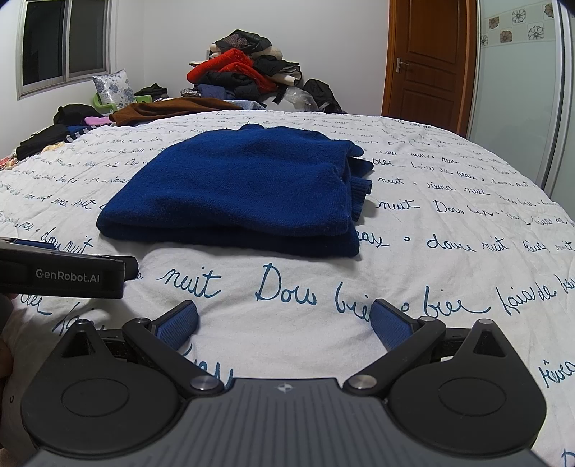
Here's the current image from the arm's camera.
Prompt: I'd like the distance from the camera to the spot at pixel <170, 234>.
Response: approx. 18 cm

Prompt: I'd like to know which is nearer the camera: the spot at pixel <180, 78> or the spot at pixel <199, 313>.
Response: the spot at pixel <199, 313>

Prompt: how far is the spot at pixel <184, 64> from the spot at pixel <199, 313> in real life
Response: approx. 290 cm

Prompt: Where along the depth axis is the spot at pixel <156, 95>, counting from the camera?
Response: approx. 221 cm

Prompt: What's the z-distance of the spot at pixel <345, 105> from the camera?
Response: approx. 220 cm

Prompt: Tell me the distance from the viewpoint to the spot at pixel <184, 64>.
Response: approx. 215 cm

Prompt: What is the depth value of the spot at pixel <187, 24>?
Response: approx. 189 cm

